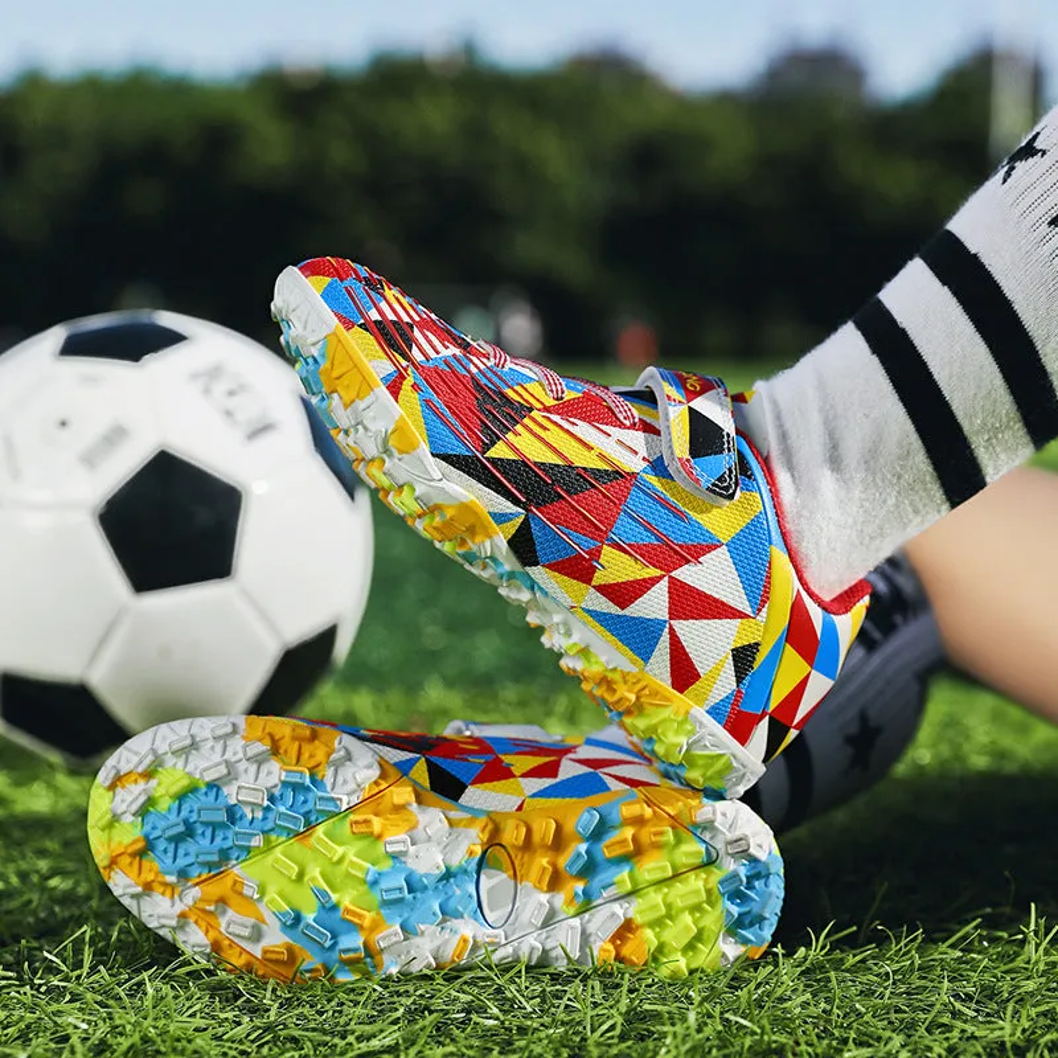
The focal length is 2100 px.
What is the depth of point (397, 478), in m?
0.705
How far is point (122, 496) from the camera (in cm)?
93.3
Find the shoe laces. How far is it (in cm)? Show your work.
Position in the image: (561, 382)
Endpoints: (476, 345), (638, 417)
Span in pixels = √((638 − 476)² + (417 − 345)²) = 177 px
True span ≈ 6.2 cm
Depth = focal length × true span ÷ span in pixels = 2100 × 6.2 ÷ 177 = 73.6 cm
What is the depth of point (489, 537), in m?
0.703
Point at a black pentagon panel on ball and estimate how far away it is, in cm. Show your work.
Position in the image: (172, 524)
Endpoints: (103, 533), (240, 515)
Span in pixels = √((240 − 103)² + (533 − 515)²) = 138 px
True span ≈ 6.2 cm
Depth = focal length × true span ÷ span in pixels = 2100 × 6.2 ÷ 138 = 94.3 cm
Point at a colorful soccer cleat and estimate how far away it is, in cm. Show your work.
Position in the image: (422, 849)
Endpoints: (89, 823), (782, 881)
Span in pixels = √((782 − 89)² + (881 − 823)²) = 695 px
True span ≈ 23.6 cm
Depth = focal length × true span ÷ span in pixels = 2100 × 23.6 ÷ 695 = 71.3 cm
